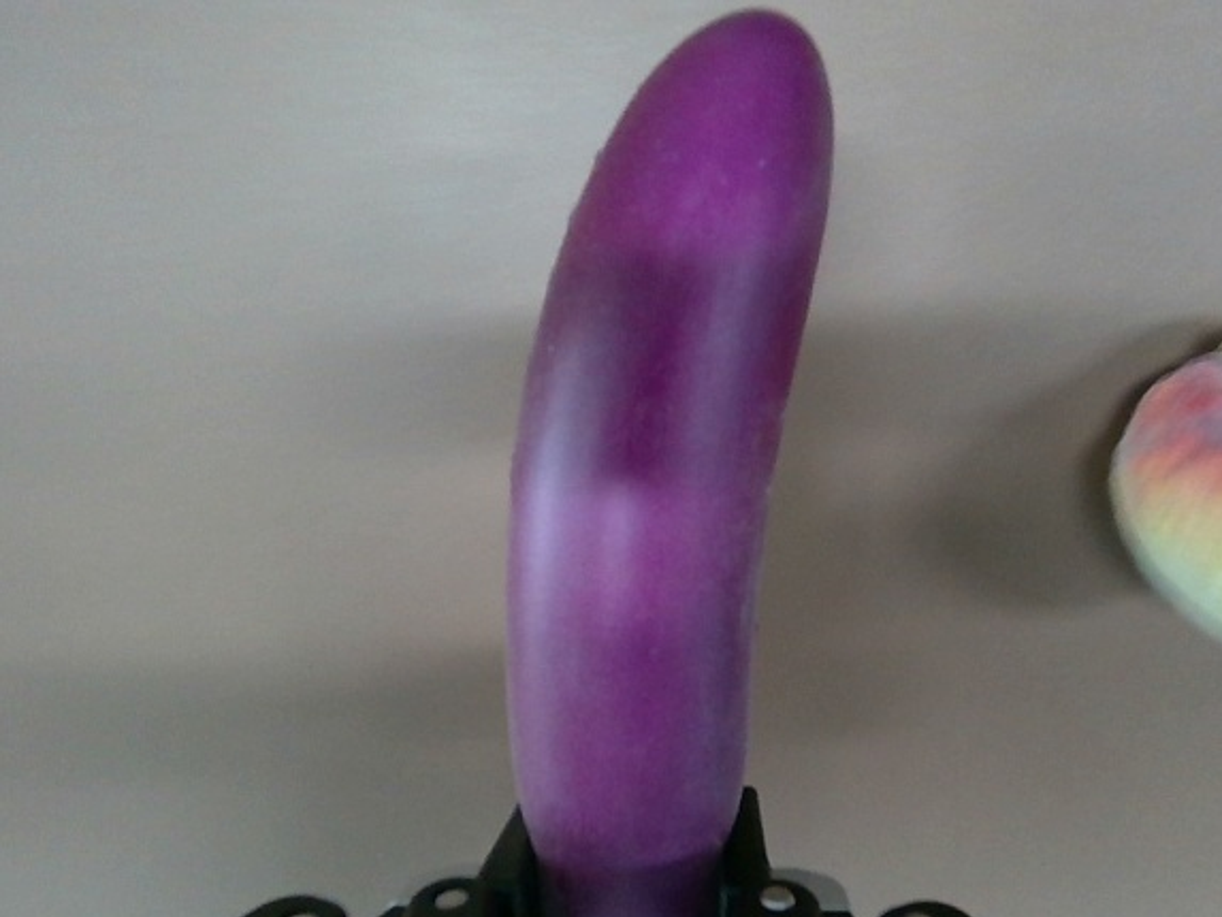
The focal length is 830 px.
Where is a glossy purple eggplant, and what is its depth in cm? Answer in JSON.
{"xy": [685, 271], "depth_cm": 10.1}
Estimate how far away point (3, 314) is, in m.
0.201
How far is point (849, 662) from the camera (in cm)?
23.7
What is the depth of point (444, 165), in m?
0.193
